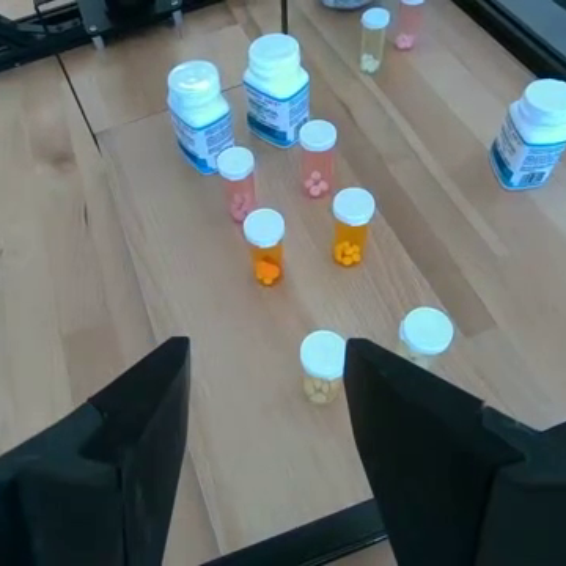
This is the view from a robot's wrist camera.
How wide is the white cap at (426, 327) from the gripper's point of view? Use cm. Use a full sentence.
A gripper closing on the white cap at (426, 327) needs an opening of about 2.9 centimetres.
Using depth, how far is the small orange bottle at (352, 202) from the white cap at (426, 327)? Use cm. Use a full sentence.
The real-world distance between the small orange bottle at (352, 202) and the white cap at (426, 327) is approximately 9.7 centimetres.
